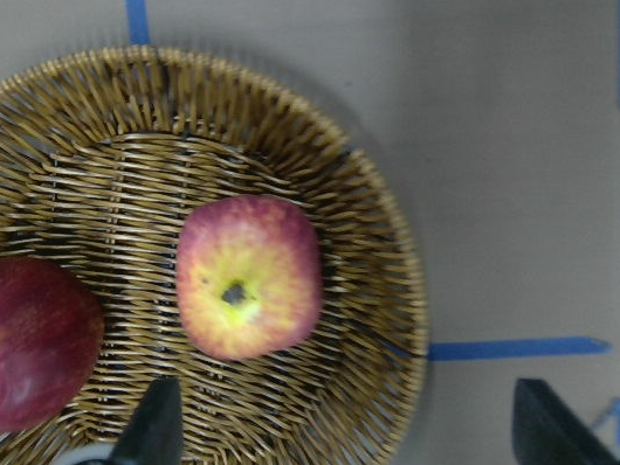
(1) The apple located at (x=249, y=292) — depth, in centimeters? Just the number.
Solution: 23.6
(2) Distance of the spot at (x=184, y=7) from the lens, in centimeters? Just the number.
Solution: 26.7
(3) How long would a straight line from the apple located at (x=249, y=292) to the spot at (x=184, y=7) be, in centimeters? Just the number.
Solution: 14.7
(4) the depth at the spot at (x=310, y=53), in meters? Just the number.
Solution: 0.272
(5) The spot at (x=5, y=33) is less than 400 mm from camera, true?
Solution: Yes
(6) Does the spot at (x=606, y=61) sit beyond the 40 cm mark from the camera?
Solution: No
